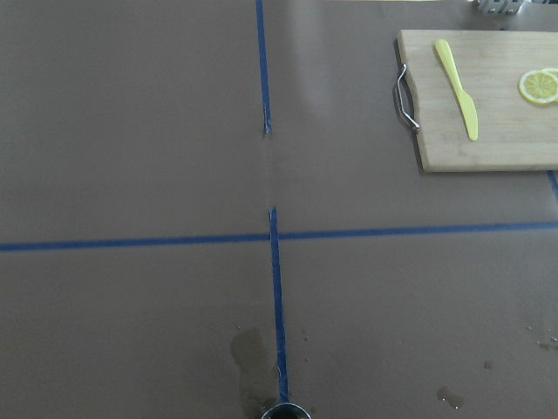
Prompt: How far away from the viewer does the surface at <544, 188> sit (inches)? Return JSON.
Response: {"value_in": 22.2}

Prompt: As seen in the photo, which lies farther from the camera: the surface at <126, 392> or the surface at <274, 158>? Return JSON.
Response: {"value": "surface at <274, 158>"}

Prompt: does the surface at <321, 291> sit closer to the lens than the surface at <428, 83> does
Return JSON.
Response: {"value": true}

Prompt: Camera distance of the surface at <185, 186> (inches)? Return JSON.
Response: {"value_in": 20.6}

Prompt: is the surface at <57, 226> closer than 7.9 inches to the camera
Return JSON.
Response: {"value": false}

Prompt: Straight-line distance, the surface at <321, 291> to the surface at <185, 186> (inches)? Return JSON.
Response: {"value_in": 8.6}

